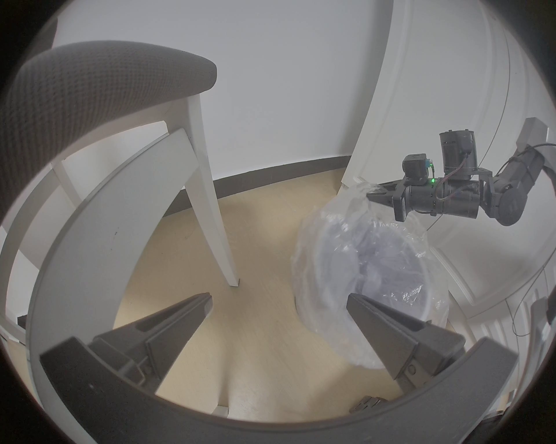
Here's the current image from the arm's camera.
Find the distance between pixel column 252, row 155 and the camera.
~55.7 centimeters
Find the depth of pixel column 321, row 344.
~29.9 centimeters
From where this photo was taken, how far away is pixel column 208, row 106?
~35.0 centimeters
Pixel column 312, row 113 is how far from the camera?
~53.9 centimeters
